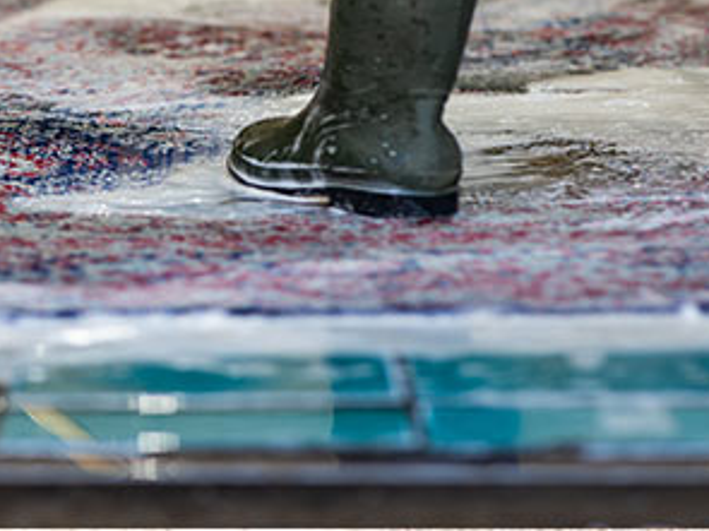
The z-distance from the camera to the boot sole at (359, 198) is 2.8 meters.
From the viewpoint of this photo, the green rubber boot at (380, 73) is 2.8 meters away.
In camera coordinates, pixel (698, 260) has a depth of 2.7 meters.
The range from the camera to pixel (328, 296) is 2.6 meters.
Pixel (513, 282) has a depth from the camera of 2.7 meters.
The z-distance from the camera to pixel (433, 207) is 2.8 meters.
